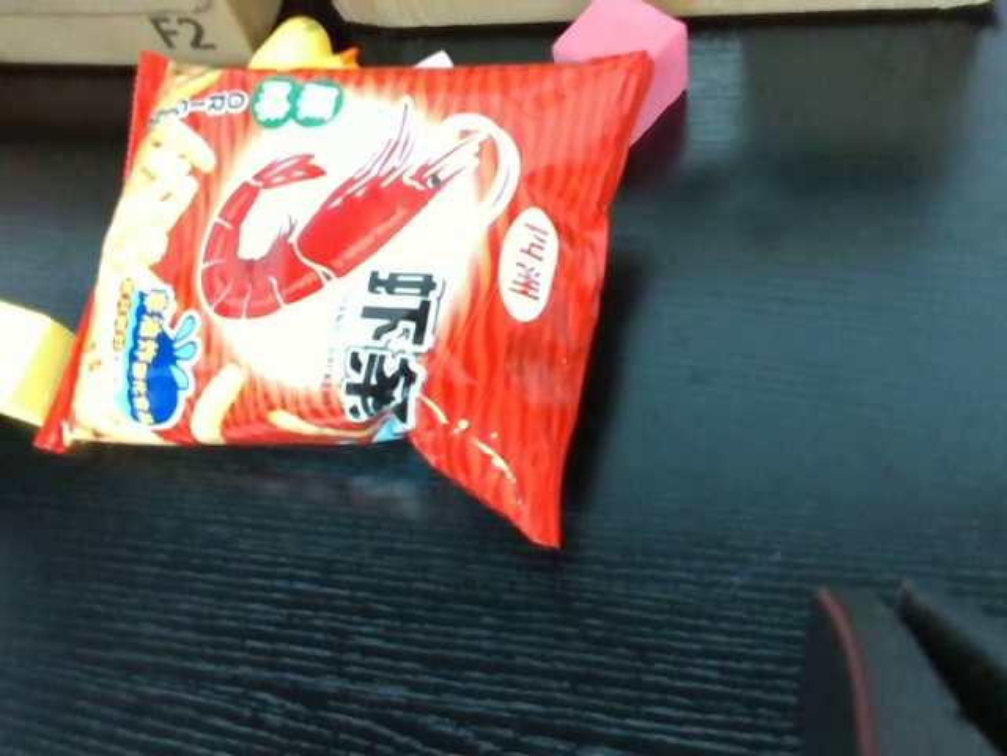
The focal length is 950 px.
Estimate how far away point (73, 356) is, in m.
0.363
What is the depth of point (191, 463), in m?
0.366
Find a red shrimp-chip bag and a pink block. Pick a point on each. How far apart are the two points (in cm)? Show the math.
Red shrimp-chip bag: at (351, 255), depth ≈ 30.2 cm
Pink block: at (614, 27), depth ≈ 36.5 cm
Offset in the image plane ≈ 13.2 cm
Depth offset = 36.5 − 30.2 = 6.3 cm
Distance = √(offset in the image plane² + depth offset²) = √(13.2² + 6.3²) = 14.6 cm
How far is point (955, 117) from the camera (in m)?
0.360
